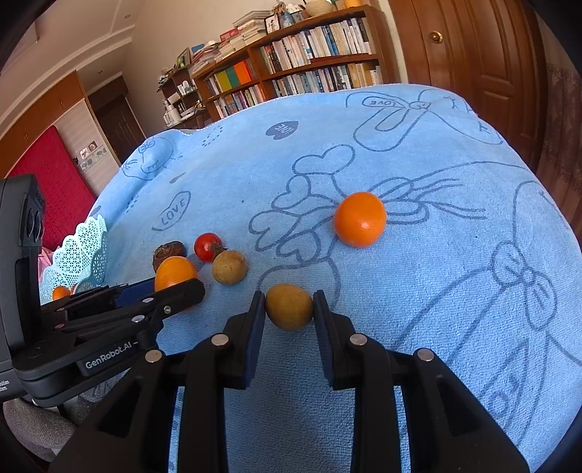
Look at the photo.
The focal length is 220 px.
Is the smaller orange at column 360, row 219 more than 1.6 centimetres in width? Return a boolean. True
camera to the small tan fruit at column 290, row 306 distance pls 11.2 centimetres.
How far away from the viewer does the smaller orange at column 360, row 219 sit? 14.2 centimetres.
